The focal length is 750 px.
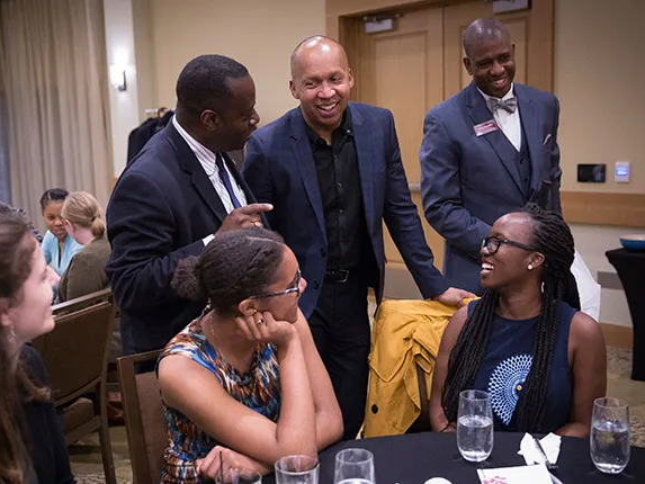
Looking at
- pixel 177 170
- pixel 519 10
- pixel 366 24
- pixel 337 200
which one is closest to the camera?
pixel 177 170

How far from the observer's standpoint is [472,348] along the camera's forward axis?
2026mm

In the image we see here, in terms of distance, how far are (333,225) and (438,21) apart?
3.33 metres

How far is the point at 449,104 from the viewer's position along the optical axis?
2.66m

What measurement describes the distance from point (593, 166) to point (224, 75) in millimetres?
3311

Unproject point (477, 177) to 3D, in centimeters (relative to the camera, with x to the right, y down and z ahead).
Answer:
(53, -22, 259)

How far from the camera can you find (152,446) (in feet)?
5.54

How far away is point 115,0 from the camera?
23.6 ft

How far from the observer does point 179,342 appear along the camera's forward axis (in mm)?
1632

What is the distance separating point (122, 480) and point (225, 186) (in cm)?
163

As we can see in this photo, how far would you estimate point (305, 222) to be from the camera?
2.43 metres

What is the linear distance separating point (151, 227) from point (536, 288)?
105 cm

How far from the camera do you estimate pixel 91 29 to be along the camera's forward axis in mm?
7403

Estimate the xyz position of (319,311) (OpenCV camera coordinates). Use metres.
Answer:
(-0.01, 0.23, 2.46)

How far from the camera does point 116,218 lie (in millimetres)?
1941

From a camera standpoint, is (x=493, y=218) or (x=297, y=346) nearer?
(x=297, y=346)

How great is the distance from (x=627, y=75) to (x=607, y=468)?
11.9ft

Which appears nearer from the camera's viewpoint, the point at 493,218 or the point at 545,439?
the point at 545,439

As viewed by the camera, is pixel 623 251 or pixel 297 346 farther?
pixel 623 251

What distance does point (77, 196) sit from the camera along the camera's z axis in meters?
3.61

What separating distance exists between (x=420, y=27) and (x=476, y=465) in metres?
4.45

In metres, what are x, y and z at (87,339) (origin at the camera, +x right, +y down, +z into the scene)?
(-0.86, 0.36, 2.73)

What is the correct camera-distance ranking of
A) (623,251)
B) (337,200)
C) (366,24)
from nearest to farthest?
(337,200) → (623,251) → (366,24)
